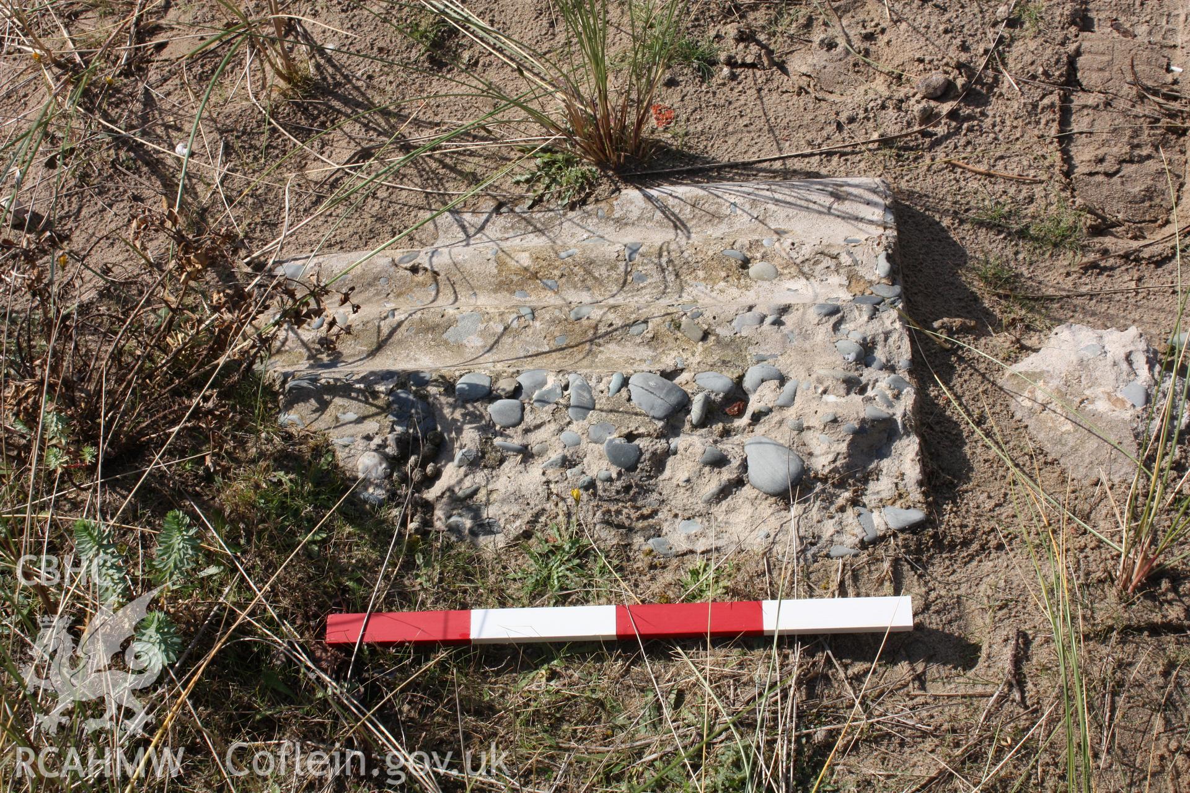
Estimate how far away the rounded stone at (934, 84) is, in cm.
128.6
